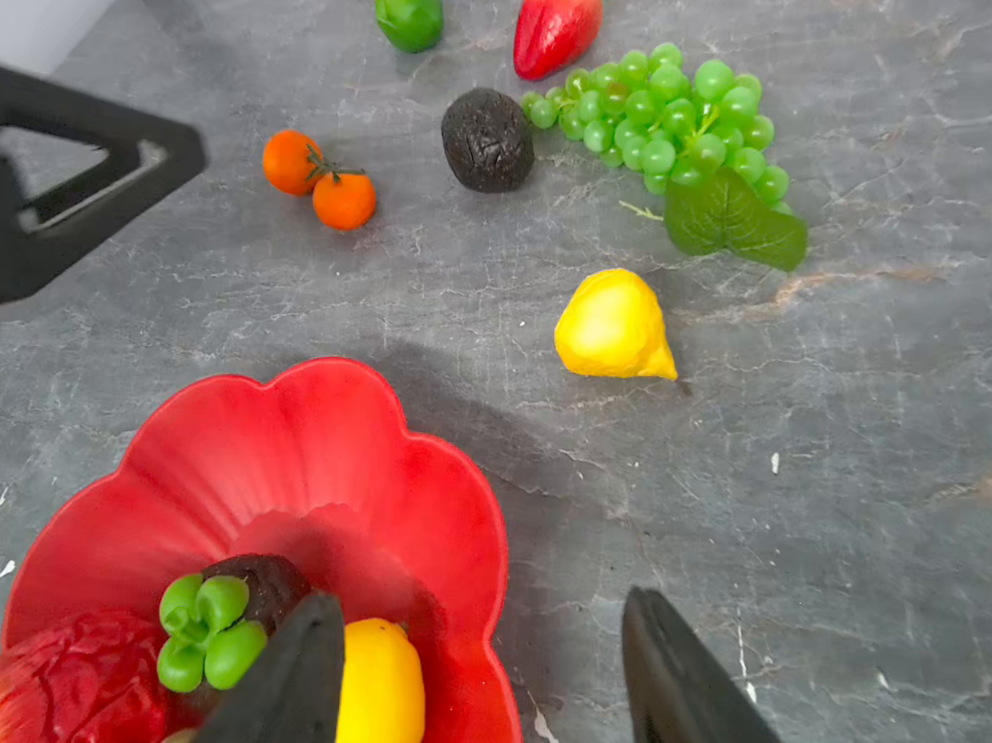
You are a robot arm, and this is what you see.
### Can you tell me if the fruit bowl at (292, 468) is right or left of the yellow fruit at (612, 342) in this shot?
left

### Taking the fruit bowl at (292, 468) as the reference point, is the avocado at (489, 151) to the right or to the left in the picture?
right

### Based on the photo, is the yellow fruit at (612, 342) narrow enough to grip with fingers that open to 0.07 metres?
yep

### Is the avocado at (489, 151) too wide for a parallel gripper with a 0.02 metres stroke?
yep

